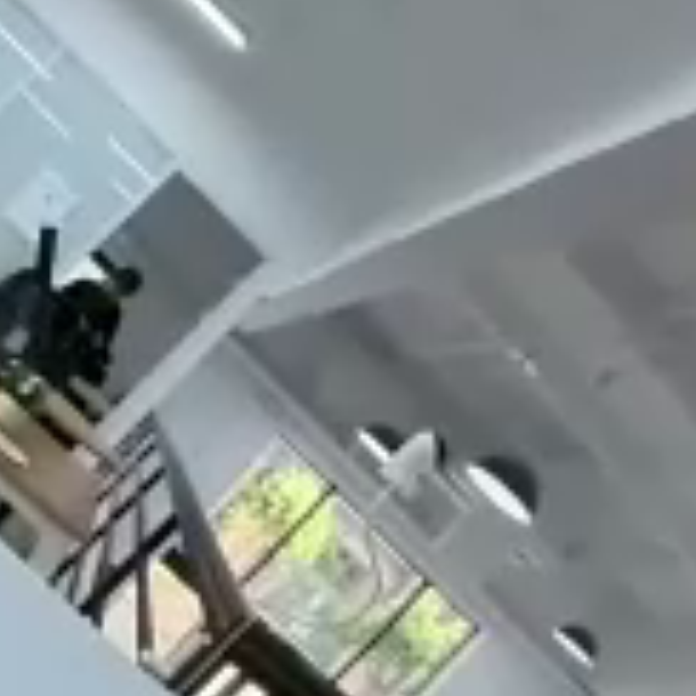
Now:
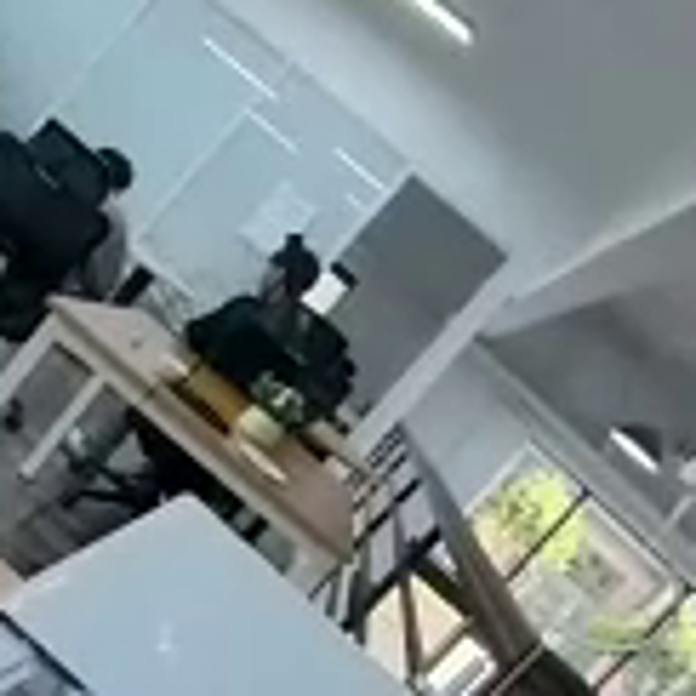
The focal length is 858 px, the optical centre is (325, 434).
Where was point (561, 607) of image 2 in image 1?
[310, 599]
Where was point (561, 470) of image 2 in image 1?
[310, 466]
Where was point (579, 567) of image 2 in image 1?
[327, 561]
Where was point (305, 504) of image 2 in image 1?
[48, 490]
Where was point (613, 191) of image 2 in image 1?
[370, 200]
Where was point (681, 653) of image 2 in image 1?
[421, 643]
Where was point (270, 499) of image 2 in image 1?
[13, 483]
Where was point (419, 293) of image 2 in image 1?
[176, 287]
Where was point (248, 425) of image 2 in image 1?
out of view
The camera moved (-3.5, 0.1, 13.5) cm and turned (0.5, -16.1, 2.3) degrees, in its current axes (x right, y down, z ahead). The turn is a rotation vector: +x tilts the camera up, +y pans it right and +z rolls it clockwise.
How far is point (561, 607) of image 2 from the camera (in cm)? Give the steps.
Same point in image 1: (310, 599)
Lens distortion: small
With the camera's turn undone = (310, 599) rotated by (-0.5, 16.1, -2.3) degrees = (564, 609)
Parallax in x = 564 - 561 = 3 px, too small to triangulate
Depth by eye ≈ 600.1 cm
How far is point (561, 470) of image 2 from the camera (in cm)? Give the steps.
Same point in image 1: (310, 466)
Lens distortion: small
With the camera's turn undone = (310, 466) rotated by (-0.5, 16.1, -2.3) degrees = (558, 470)
Parallax in x = 558 - 561 = -3 px, too small to triangulate
Depth by eye ≈ 597.9 cm
